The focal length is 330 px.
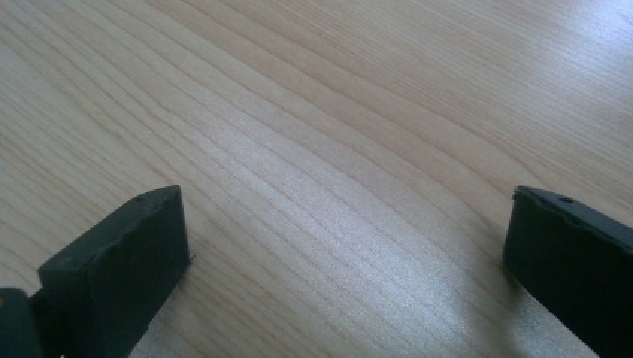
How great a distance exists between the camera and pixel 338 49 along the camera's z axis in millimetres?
133

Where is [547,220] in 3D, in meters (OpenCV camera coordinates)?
(0.050, 0.009, 0.070)

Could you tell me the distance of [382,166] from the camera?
0.359 ft

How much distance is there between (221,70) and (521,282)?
0.405ft

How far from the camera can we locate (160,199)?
73mm

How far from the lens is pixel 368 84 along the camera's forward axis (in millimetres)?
125

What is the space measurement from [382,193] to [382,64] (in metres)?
0.06

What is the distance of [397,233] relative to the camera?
0.10 metres

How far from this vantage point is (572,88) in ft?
0.41

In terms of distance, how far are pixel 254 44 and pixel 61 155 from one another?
0.08 metres

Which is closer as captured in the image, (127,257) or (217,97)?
(127,257)

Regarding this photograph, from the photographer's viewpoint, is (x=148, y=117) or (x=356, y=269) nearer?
(x=356, y=269)

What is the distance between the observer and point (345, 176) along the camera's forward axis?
0.354 feet

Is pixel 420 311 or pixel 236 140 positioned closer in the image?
pixel 420 311

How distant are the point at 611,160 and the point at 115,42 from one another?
0.19 meters

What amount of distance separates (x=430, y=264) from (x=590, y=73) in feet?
0.34

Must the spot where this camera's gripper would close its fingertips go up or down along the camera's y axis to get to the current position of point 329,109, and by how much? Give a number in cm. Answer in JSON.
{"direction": "up", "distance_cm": 3.2}

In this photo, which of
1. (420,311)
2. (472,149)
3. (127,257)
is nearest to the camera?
(127,257)

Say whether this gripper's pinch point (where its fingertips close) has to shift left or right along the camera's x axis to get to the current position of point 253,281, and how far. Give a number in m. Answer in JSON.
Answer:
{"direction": "left", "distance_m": 0.027}

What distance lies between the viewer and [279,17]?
0.14 meters

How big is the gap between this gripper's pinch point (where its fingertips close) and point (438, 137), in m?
0.04

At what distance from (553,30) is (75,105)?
19.7 centimetres

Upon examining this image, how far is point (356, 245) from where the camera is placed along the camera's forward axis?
98 mm

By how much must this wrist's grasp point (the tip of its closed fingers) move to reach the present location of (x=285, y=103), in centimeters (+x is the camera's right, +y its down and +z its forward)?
(-2.0, -3.5, 0.9)

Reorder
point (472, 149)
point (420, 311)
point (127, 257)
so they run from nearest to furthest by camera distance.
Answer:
point (127, 257) → point (420, 311) → point (472, 149)

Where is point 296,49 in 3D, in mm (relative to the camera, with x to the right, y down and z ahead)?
(-8, -53, 134)

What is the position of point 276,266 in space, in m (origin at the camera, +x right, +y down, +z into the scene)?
(-0.011, 0.026, 0.096)
